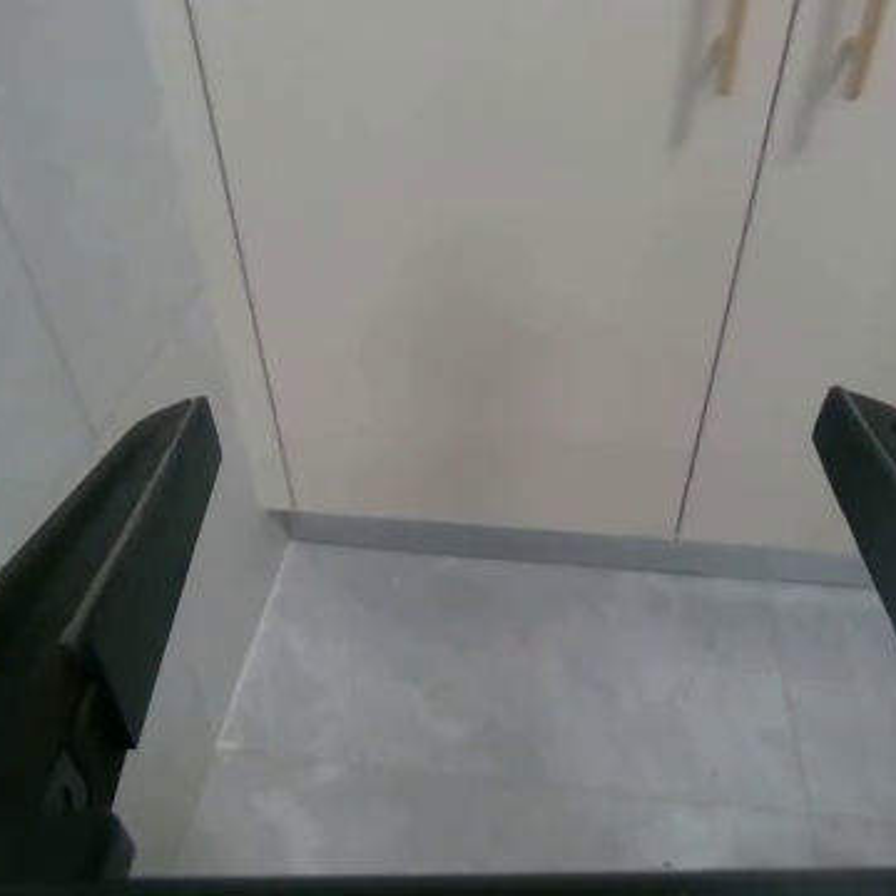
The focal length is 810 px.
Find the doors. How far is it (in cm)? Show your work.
Location: (489, 250)
Edge pixels: (245, 268), (730, 268)
Size in the image = 730 − 245 = 485 px
Actual size ≈ 38.8 cm
Distance from the camera = focal length × actual size ÷ size in the image = 810 × 38.8 ÷ 485 = 64.8 cm
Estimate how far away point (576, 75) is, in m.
0.544
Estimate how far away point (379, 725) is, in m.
0.794
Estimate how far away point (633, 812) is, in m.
0.738
